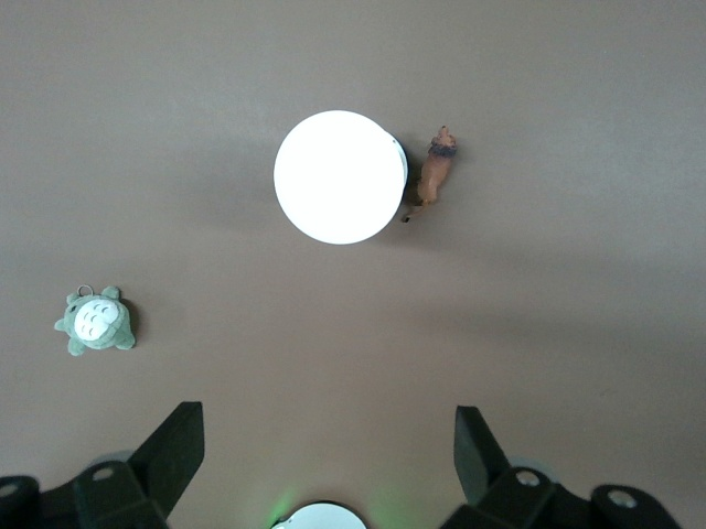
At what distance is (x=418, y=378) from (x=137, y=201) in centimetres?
49.4

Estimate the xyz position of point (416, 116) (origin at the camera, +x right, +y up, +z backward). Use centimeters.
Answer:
(8.0, 20.5, -57.2)

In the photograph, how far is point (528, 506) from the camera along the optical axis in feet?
0.309

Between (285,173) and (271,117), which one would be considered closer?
(285,173)

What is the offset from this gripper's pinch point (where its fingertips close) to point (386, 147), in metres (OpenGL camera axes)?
(0.037, 0.170, -0.211)

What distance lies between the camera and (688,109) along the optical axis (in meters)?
0.547

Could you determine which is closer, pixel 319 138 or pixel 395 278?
pixel 319 138

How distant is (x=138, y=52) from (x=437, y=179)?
0.441 m

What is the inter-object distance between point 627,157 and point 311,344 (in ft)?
1.673

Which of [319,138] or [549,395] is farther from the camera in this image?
[549,395]

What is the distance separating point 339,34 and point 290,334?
1.390ft

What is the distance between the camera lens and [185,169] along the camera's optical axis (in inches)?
23.91

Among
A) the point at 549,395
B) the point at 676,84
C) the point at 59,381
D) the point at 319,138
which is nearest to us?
the point at 319,138

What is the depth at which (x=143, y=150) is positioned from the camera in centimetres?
60.6

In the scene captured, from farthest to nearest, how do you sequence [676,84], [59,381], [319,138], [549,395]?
[59,381], [549,395], [676,84], [319,138]

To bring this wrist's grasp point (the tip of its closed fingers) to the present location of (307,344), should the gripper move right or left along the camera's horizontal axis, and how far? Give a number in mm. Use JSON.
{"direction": "left", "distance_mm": 64}

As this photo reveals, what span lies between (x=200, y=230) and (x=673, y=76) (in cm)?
66.5

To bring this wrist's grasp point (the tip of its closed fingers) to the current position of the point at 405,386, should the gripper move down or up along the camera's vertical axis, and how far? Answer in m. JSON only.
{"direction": "down", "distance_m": 0.117}

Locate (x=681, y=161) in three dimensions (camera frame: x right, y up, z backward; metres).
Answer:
(0.429, 0.143, -0.560)

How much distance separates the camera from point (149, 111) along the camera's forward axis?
23.38 inches

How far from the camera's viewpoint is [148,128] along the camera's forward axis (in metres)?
0.599

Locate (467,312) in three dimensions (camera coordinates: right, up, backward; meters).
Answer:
(0.161, -0.063, -0.623)

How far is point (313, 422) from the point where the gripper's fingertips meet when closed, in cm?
54.7

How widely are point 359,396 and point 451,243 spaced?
27.4cm

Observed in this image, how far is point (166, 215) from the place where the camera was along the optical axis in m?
0.623

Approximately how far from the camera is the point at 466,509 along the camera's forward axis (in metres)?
0.086

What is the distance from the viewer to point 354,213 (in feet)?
1.244
